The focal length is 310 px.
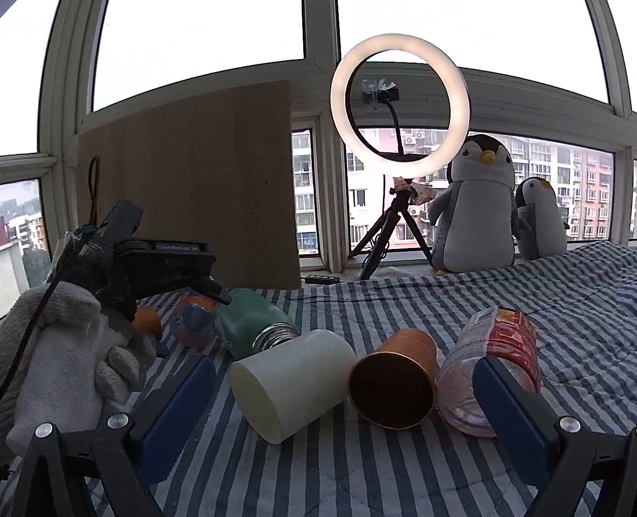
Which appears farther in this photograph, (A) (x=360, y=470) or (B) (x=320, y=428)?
(B) (x=320, y=428)

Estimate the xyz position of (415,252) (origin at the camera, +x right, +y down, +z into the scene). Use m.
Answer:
(0.219, -0.014, 0.679)

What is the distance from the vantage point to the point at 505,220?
537 millimetres

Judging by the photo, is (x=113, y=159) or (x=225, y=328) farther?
(x=113, y=159)

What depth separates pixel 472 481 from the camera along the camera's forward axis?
157mm

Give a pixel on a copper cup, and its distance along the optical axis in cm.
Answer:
(394,383), 24.8 cm

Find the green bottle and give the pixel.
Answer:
(251, 328)

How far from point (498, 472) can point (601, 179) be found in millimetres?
951

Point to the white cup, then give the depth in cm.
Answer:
[291,380], 21.6 cm

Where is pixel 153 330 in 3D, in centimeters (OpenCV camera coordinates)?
(-22.9, 9.7, 37.6)

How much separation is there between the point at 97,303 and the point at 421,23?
770 millimetres

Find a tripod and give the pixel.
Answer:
(399,120)

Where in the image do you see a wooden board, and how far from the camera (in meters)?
(191, 185), 0.566 meters

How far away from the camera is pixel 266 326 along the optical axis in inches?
11.82

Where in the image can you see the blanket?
[617,320]

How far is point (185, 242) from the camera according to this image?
0.237 meters

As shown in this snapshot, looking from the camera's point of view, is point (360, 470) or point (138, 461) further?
point (360, 470)

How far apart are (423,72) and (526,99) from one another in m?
0.262

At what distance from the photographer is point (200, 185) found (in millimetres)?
565

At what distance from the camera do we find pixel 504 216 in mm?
535

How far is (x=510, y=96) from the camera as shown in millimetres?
521

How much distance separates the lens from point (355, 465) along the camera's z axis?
0.637 feet

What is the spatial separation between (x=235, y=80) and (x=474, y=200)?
545 mm
